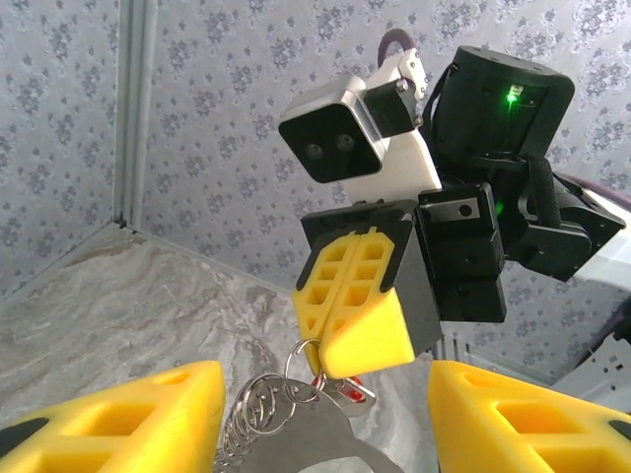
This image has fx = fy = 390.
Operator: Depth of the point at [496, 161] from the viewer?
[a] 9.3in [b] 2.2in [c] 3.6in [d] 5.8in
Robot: [a] 9.3in
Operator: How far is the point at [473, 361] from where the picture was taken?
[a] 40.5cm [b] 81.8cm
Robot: [b] 81.8cm
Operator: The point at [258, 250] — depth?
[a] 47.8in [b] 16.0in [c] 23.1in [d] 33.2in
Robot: [d] 33.2in
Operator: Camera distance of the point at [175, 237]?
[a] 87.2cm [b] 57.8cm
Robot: [a] 87.2cm
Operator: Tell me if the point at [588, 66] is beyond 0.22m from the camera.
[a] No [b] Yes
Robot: [b] Yes
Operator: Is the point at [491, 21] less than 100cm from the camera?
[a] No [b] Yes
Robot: [b] Yes
